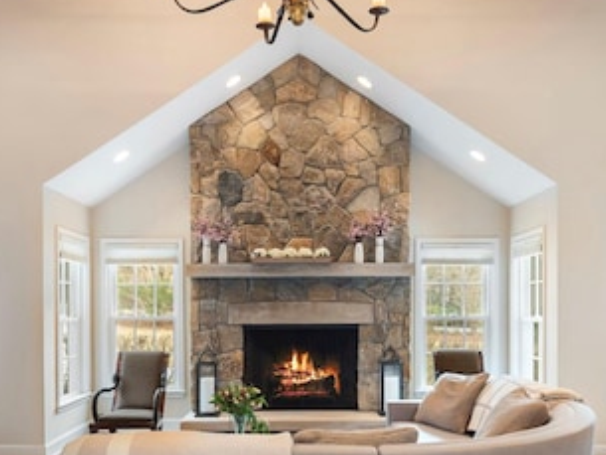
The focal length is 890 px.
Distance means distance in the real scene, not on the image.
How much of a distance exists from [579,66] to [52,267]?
4801 millimetres

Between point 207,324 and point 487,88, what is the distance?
362cm

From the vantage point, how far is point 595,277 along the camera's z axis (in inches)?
292

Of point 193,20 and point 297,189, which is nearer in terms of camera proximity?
point 193,20

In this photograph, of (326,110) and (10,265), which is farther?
(326,110)

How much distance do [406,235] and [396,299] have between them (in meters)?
0.65

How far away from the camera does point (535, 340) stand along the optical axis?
8.33 metres

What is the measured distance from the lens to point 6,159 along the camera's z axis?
745 centimetres

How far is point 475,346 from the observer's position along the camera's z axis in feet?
30.0

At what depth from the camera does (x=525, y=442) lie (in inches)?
151

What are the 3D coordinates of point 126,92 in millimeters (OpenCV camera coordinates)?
(-1488, -1138, 7431)

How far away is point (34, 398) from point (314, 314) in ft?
9.26

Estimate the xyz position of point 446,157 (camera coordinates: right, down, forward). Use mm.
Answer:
(1431, -697, 8842)

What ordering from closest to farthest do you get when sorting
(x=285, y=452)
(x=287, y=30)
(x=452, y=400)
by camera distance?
1. (x=285, y=452)
2. (x=452, y=400)
3. (x=287, y=30)

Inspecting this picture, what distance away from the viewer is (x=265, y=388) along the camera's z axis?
9.12 metres

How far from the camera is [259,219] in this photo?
29.4 ft

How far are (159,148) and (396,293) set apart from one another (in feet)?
9.08

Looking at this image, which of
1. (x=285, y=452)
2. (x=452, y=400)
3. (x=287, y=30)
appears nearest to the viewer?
(x=285, y=452)

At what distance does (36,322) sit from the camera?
7.42 m

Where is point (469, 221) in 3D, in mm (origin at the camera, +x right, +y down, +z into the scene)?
(1709, -63, 9070)

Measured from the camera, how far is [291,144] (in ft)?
29.5

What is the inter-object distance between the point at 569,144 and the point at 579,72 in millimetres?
611

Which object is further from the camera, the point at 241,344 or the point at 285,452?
the point at 241,344
